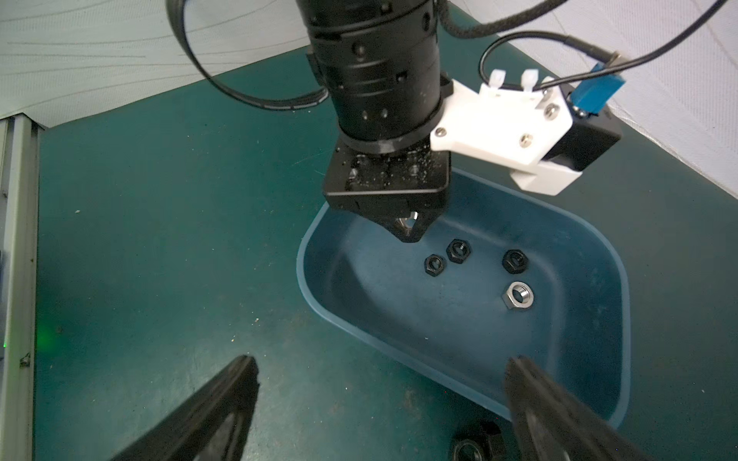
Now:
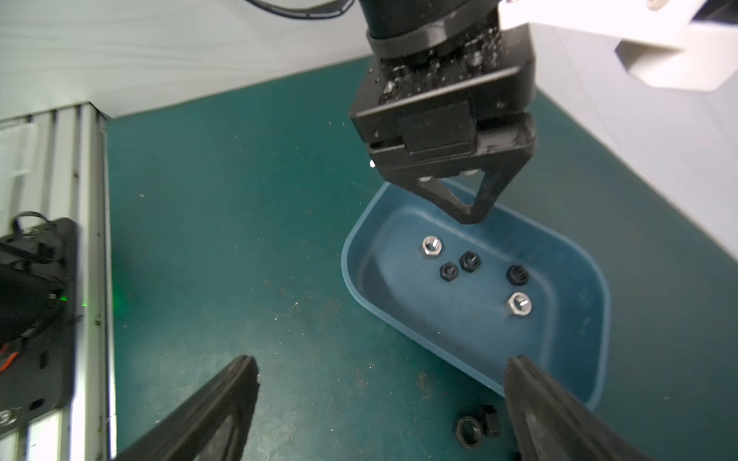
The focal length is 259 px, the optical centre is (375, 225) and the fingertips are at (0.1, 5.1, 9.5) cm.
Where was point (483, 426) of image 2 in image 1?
[484, 450]
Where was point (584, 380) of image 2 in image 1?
[604, 382]
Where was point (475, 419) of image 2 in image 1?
[475, 442]
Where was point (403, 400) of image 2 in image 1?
[387, 424]
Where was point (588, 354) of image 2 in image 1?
[606, 349]
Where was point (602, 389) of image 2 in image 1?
[628, 395]
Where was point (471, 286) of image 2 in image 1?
[461, 279]
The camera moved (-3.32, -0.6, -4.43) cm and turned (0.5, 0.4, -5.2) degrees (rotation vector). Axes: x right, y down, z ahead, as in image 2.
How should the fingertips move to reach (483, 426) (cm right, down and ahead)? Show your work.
Match in image 1: (484, 450)
Lens distortion: small
Corrected for the turn = (484, 450) rotated by (-0.5, -0.4, 5.2) degrees = (462, 462)
Shift in y = 462 - 426 = 36 px
Pixels from centre = 462 - 225 = 237 px
Depth = (focal length · move down - pixels from centre · move ahead) / shift = (259 · (-0.6) - 237 · (-4.43)) / 36 = (-155.4 - (-1049.91)) / 36 = 894.51 / 36 = 24.8 cm
Right of the camera ≈ 10.3 cm
Down from the camera ≈ 18.0 cm
From the fingertips = (right, down, depth) - fingertips = (10.3, 18.0, 24.8) - (0.1, 5.1, 9.5) = (10.2, 12.9, 15.3) cm
Between the fingers? no
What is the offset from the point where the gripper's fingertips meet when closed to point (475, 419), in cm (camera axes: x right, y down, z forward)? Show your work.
Match in image 1: (475, 442)
Lens distortion: small
Corrected for the turn = (475, 442) rotated by (-0.5, -0.4, 5.2) degrees = (453, 454)
Shift in y = 454 - 419 = 35 px
Pixels from centre = 454 - 225 = 229 px
Depth = (focal length · move down - pixels from centre · move ahead) / shift = (259 · (-0.6) - 229 · (-4.43)) / 35 = (-155.4 - (-1014.47)) / 35 = 859.07 / 35 = 24.5 cm
Right of the camera ≈ 9.4 cm
Down from the camera ≈ 17.2 cm
From the fingertips = (right, down, depth) - fingertips = (9.4, 17.2, 24.5) - (0.1, 5.1, 9.5) = (9.3, 12.1, 15.0) cm
Between the fingers? no
